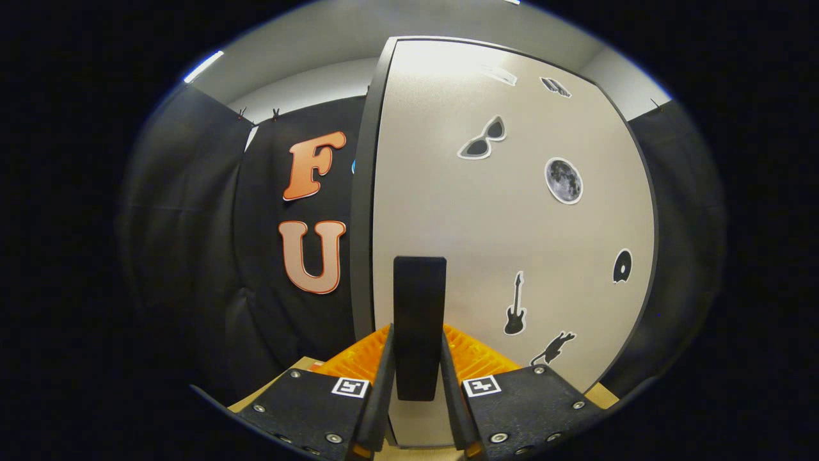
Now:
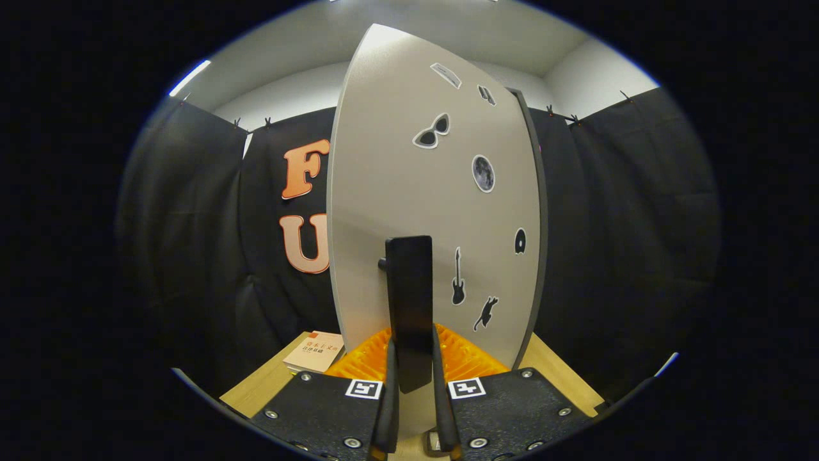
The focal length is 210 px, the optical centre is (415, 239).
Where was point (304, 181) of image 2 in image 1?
[311, 179]
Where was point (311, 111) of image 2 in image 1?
[326, 101]
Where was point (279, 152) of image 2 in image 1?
[286, 146]
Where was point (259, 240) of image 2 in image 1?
[255, 248]
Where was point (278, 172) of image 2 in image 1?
[282, 169]
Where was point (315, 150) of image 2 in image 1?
[326, 144]
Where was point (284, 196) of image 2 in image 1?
[286, 196]
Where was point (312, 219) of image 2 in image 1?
[318, 227]
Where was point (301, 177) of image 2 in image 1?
[307, 175]
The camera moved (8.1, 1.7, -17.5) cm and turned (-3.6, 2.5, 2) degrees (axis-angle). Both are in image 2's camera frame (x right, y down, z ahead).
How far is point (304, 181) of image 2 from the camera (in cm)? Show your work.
Match in image 1: (311, 179)
Lens distortion: too large to triangulate
Depth by eye ≈ 84.4 cm
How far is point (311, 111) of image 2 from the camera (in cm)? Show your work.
Match in image 1: (326, 101)
Lens distortion: too large to triangulate
Depth by eye ≈ 87.7 cm
